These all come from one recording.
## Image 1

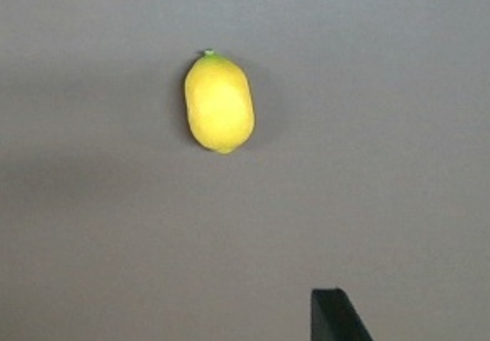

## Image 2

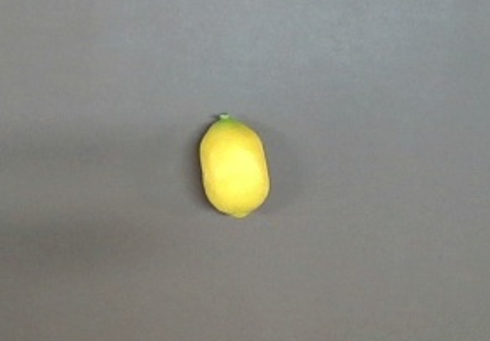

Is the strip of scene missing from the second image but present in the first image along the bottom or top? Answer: bottom
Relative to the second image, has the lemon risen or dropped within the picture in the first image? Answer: risen
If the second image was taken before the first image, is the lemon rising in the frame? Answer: yes
